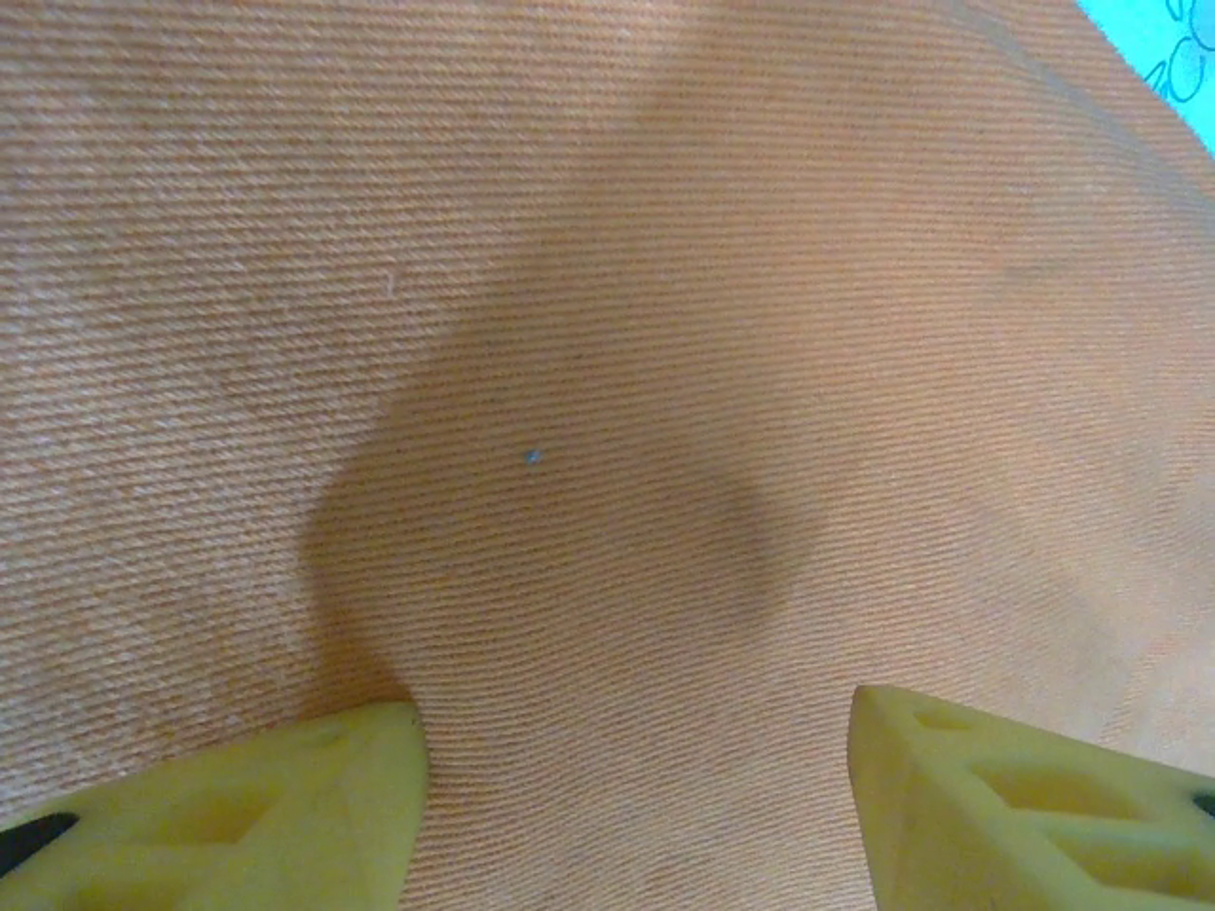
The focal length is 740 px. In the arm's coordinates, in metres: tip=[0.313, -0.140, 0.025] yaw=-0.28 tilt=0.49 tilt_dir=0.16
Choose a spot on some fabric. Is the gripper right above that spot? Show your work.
Fabric: at (570, 380)
Spot straight below the gripper: (591, 682)
Gap right in the image ≈ -0.002 m
Gap up in the image ≈ 0.042 m
Image right, in the arm's axes = (cos(yaw), sin(yaw)) = (cos(-0.28), sin(-0.28)) = (0.961, -0.276)
Image up, in the arm's axes = (-sin(yaw), cos(yaw)) = (0.276, 0.961)
Move = gap right * image right + gap up * image up = -0.002 * (0.961, -0.276) + 0.042 * (0.276, 0.961) = (0.010, 0.041) m
Target = tip + move = (0.313, -0.140) + (0.010, 0.041) = (0.323, -0.099) m
Distance to move = sqrt(0.010^2 + 0.041^2) = 0.042 m
Lined up (within 0.02 m)? 0.042 >= 0.02, so no
